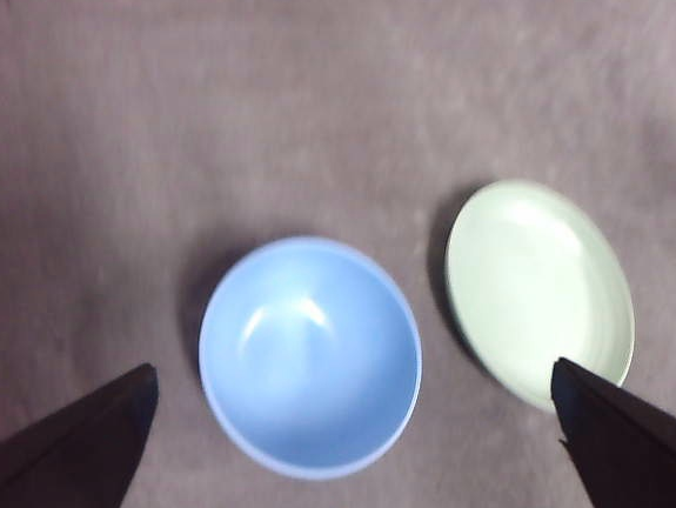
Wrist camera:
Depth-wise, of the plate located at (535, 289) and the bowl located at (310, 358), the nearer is the bowl.
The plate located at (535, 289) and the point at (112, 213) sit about 34cm from each other.
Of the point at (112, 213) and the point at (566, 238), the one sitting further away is the point at (566, 238).
